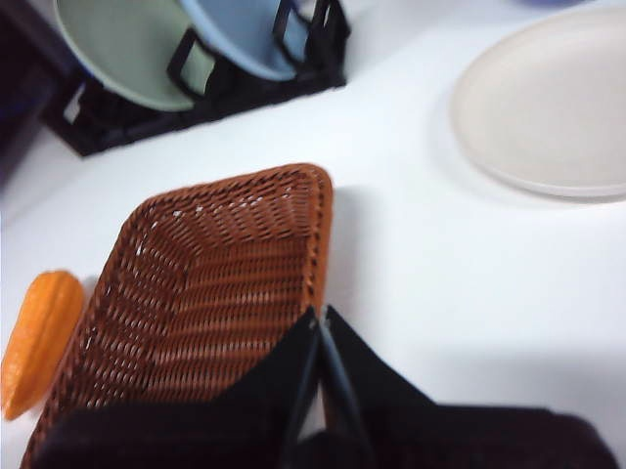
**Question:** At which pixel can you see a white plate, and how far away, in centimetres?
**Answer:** (549, 103), 36.5 cm

